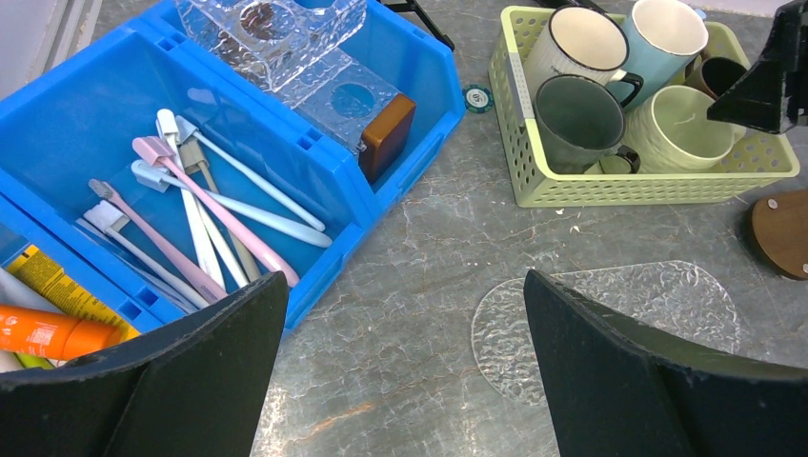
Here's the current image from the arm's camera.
Prompt: Would the gripper still be short of the orange toothpaste tube located at <49, 331> after advancing 0.99 inches in the direction it points?
Response: yep

